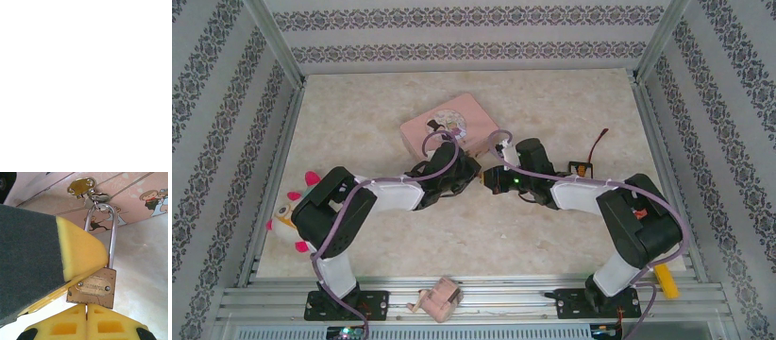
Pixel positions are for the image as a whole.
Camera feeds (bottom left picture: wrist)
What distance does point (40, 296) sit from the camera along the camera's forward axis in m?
0.07

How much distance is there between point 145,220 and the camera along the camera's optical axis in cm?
15.5

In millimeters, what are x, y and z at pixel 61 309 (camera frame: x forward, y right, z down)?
(186, -28, 64)

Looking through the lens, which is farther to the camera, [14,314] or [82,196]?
[82,196]

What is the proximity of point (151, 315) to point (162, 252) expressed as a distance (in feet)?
0.18

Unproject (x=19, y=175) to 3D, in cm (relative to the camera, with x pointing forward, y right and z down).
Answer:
(15.2, -6.5, -8.1)

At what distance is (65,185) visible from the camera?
10.9 centimetres

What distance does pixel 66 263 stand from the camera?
2.91 inches

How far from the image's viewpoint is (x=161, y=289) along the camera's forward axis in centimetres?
13.0

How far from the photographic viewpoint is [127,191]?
0.374 ft

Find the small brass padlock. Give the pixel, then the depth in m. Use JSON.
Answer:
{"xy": [92, 292], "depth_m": 0.094}

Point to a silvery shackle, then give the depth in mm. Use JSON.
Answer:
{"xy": [113, 233], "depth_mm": 111}

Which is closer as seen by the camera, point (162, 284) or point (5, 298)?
point (5, 298)

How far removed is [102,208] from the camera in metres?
0.13

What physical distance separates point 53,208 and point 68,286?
3.01 inches

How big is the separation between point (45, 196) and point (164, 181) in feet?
0.29

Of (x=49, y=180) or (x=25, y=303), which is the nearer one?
(x=25, y=303)

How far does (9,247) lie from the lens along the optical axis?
0.233 feet

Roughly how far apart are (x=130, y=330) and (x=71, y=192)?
98mm
